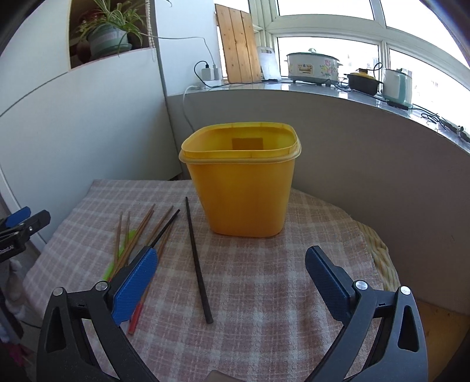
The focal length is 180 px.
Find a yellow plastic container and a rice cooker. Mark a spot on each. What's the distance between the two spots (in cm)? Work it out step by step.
Yellow plastic container: at (240, 166), depth ~ 18.1 cm
Rice cooker: at (309, 66), depth ~ 56.4 cm
Offset in the image plane ~ 59.8 cm
Depth offset = 56.4 - 18.1 = 38.3 cm
Total distance = sqrt(offset in the image plane**2 + depth offset**2) = sqrt(59.8**2 + 38.3**2) = 71.0 cm
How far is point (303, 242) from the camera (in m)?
0.238
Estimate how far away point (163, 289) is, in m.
0.203
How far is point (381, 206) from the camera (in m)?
0.268
